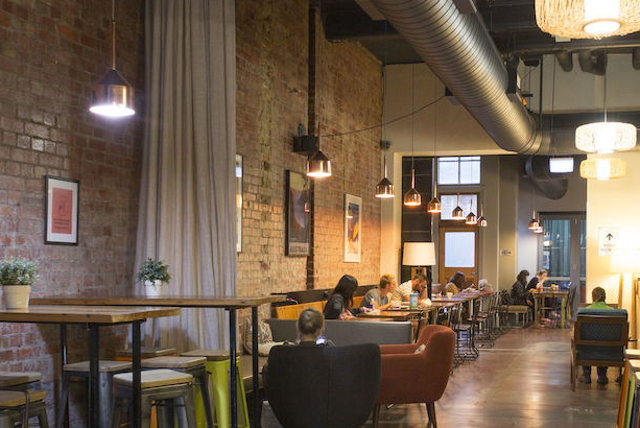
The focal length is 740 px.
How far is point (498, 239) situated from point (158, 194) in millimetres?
13586

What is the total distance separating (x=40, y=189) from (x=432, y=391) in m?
3.12

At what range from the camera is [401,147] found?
12.6 m

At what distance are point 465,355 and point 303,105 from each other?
4.15 m

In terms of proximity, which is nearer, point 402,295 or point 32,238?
point 32,238

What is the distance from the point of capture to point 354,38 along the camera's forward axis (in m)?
9.47

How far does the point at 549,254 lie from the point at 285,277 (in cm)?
1303

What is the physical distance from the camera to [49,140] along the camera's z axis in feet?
16.2

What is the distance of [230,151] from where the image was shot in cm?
548

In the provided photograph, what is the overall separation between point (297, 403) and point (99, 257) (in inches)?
70.0

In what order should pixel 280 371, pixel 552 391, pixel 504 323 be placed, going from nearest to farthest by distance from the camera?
pixel 280 371
pixel 552 391
pixel 504 323

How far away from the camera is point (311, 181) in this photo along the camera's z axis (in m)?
9.37

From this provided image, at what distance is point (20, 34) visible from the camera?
15.7ft

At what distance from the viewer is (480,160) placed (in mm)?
17917

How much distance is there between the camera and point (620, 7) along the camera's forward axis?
4.27 metres

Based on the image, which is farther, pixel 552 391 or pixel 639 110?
pixel 639 110

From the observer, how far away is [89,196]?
5.26 metres

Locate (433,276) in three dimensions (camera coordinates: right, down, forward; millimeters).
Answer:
(2623, 1443, 16727)

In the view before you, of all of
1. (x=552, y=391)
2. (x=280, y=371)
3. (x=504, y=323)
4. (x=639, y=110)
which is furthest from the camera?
(x=504, y=323)

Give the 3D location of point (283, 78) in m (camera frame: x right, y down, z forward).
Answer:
(-0.37, -1.46, 8.46)

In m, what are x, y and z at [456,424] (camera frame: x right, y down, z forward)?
(1.15, 1.76, 5.99)

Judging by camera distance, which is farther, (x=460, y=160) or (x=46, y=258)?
(x=460, y=160)

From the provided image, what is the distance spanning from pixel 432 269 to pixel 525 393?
891 cm
